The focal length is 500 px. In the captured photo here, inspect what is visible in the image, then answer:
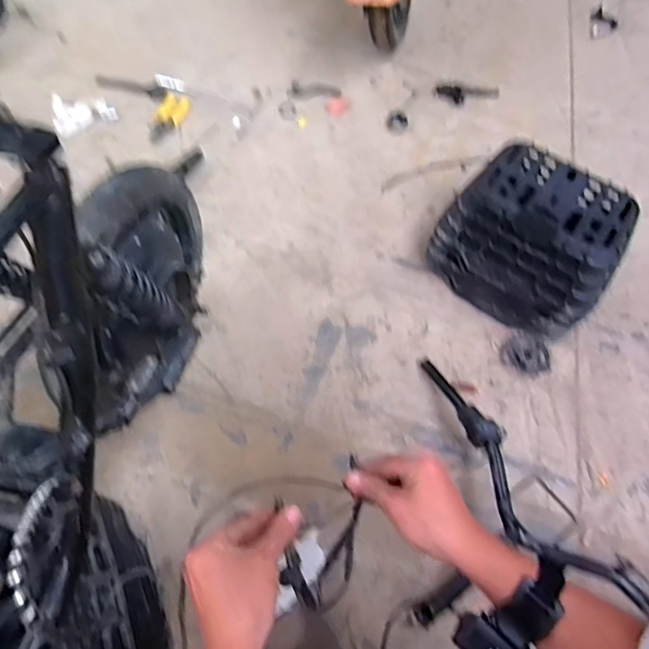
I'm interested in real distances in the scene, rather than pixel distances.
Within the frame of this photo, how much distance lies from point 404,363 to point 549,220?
13.81 inches

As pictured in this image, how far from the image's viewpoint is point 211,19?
1375 mm

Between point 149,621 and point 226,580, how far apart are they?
36.9 cm

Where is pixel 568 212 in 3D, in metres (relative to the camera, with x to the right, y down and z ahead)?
(0.443, -0.206, 0.896)

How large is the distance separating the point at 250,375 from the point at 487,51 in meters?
1.107

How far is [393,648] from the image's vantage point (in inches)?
28.47

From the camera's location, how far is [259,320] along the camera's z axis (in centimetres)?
95.6

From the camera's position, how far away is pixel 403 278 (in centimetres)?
101.3

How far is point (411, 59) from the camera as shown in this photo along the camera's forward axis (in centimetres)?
133.1

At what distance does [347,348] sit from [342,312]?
7.6cm

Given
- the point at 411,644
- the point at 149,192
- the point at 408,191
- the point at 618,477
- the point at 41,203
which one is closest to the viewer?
the point at 41,203

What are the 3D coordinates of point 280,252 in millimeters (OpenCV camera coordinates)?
(-91, -151, 1030)

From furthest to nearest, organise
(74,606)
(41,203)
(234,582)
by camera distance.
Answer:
1. (74,606)
2. (234,582)
3. (41,203)

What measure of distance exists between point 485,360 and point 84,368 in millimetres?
717

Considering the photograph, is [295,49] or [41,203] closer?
[41,203]

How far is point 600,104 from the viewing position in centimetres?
129.3

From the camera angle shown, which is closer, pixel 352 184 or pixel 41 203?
pixel 41 203

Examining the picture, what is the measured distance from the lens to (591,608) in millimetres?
400

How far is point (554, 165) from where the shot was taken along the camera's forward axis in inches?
35.89

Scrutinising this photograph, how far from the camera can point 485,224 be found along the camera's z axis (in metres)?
0.860

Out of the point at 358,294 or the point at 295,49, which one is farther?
the point at 295,49

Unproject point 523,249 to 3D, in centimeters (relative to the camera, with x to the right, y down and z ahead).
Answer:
(34.3, -13.0, 85.2)

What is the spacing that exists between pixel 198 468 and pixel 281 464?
136 millimetres
